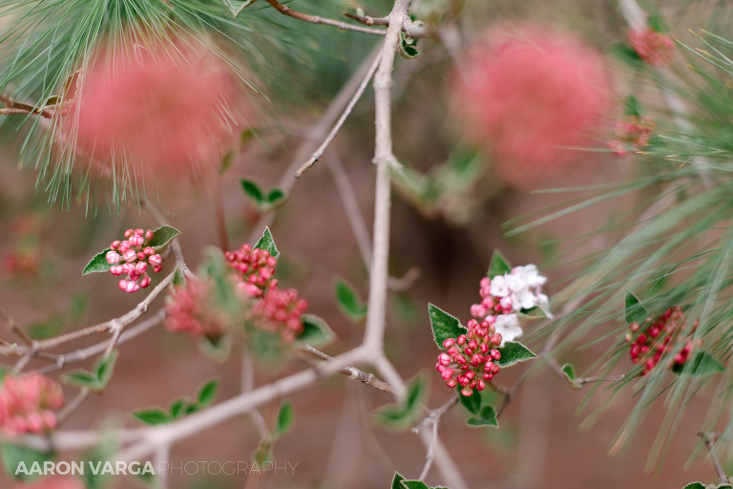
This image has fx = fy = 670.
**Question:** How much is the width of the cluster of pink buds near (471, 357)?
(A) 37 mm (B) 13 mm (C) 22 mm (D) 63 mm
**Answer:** A

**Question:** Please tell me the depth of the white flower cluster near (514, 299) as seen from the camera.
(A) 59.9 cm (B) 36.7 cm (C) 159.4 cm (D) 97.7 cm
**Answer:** B

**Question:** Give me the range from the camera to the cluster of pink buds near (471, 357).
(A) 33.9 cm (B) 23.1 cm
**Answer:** A

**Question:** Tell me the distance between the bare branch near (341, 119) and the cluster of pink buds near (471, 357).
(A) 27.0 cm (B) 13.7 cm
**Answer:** B

